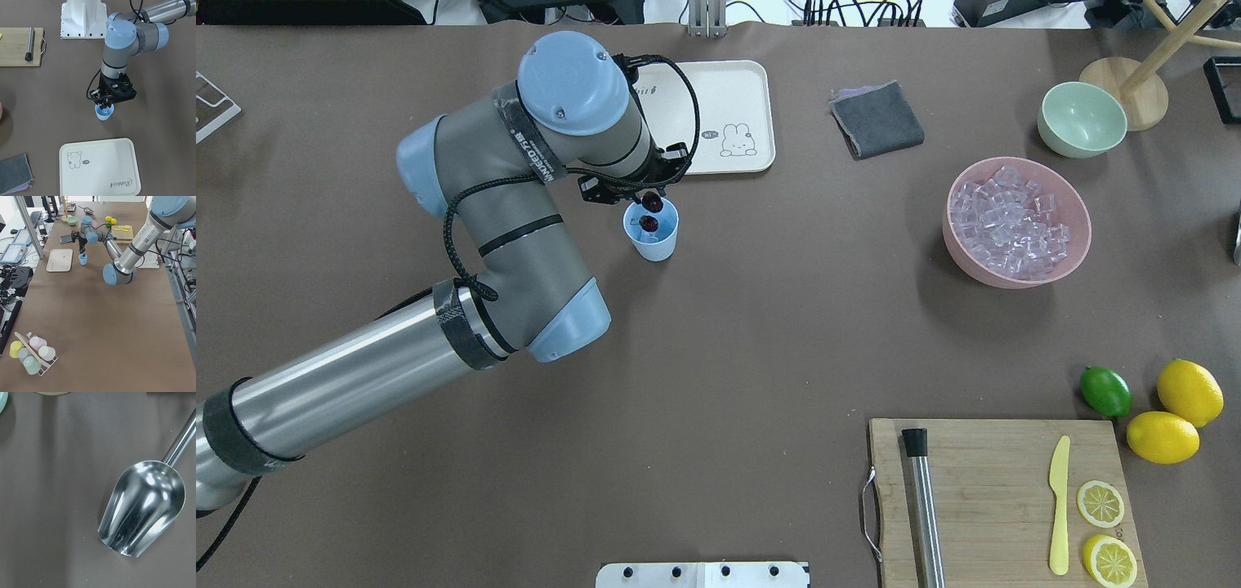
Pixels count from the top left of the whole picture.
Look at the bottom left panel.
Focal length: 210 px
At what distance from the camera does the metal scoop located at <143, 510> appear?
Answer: Approximately 31.3 centimeters
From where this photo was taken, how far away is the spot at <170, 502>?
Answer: Approximately 30.7 centimeters
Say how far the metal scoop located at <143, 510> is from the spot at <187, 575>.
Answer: Approximately 12.4 centimeters
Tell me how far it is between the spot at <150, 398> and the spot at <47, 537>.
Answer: Approximately 28.4 centimeters
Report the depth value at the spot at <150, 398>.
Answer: Approximately 35.5 centimeters
